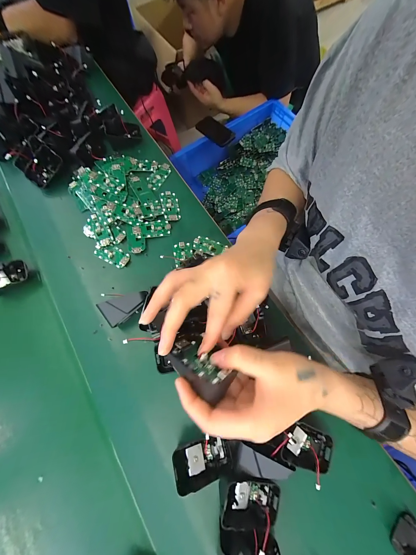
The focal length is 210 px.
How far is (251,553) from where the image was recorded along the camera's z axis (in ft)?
0.783

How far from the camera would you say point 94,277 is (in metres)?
0.356

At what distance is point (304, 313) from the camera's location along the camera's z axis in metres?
0.356

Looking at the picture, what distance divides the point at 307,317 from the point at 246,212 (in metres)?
0.511

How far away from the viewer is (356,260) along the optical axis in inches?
9.20

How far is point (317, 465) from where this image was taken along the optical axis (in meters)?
0.255

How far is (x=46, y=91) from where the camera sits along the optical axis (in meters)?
0.414

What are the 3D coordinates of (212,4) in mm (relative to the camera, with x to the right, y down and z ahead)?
(15, -871, 681)

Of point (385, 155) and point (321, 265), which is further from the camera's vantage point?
point (321, 265)

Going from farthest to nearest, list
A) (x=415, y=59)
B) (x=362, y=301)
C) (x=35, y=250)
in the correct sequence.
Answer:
(x=35, y=250) → (x=362, y=301) → (x=415, y=59)

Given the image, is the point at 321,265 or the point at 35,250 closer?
the point at 321,265

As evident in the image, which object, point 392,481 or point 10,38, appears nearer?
point 392,481

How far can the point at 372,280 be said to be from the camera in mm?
225

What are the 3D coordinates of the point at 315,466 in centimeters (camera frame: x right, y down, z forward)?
(12.9, 22.6, 25.5)

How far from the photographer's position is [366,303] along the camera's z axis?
0.239 metres

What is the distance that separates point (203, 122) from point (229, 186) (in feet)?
0.761

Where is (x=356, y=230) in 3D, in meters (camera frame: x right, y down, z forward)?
(0.154, -0.048, 0.220)

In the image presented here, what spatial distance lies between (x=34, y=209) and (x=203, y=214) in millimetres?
319

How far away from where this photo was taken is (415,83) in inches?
6.03

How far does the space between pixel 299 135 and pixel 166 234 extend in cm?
24.3

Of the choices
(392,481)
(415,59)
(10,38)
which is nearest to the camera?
(415,59)

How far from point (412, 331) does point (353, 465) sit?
22.3 centimetres

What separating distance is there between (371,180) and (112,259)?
0.358 m
